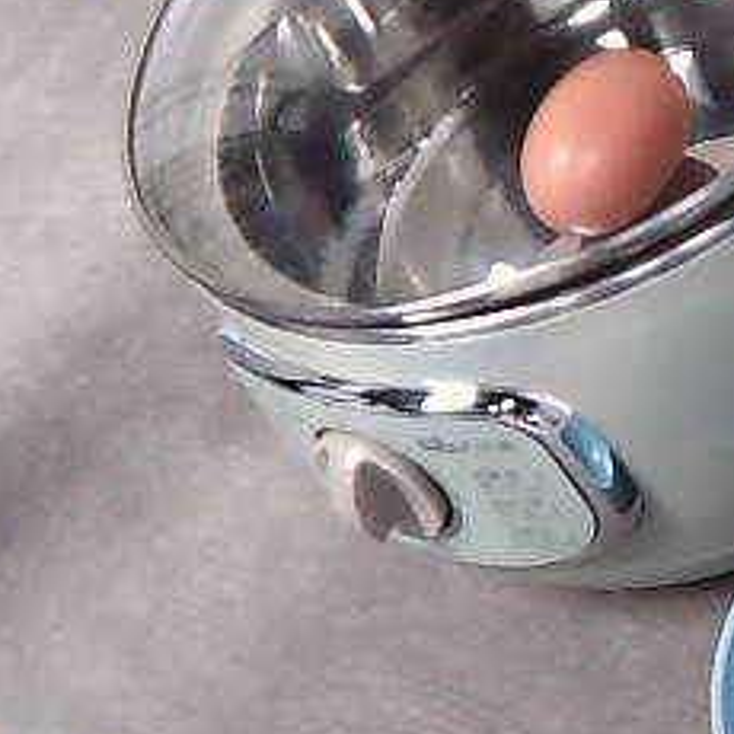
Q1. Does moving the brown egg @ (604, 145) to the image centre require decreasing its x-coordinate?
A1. yes

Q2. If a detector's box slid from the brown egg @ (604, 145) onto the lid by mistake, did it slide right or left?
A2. left

